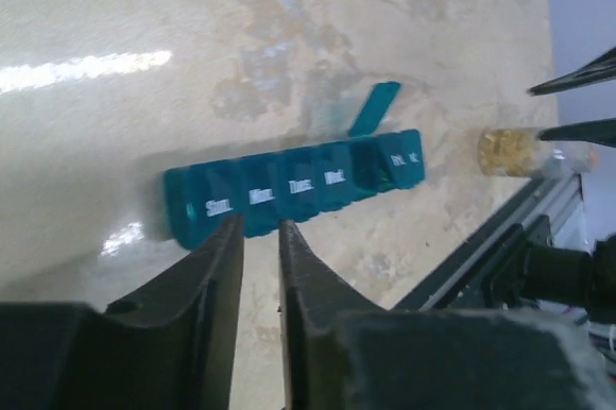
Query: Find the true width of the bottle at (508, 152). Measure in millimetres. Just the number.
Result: 48
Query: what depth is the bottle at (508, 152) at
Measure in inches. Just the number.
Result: 16.2
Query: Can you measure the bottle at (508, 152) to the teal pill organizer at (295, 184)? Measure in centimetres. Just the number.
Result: 28.9
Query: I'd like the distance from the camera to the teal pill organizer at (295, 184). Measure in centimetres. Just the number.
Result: 22.3
